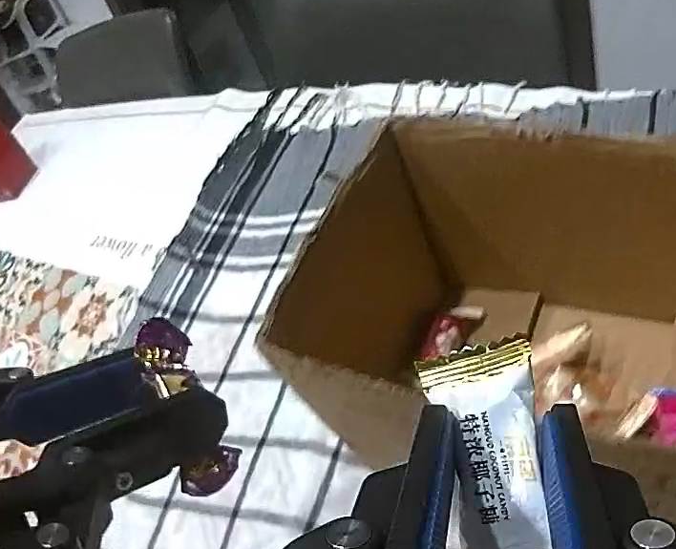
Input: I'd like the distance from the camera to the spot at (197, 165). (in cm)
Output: around 65.2 centimetres
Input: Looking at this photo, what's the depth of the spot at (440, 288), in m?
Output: around 0.395 metres
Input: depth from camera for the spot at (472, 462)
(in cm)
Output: around 11.7 centimetres
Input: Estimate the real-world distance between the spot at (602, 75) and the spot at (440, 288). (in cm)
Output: around 115.6 centimetres
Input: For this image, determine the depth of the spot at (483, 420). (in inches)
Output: around 4.8 inches
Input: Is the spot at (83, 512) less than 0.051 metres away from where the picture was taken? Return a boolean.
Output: false
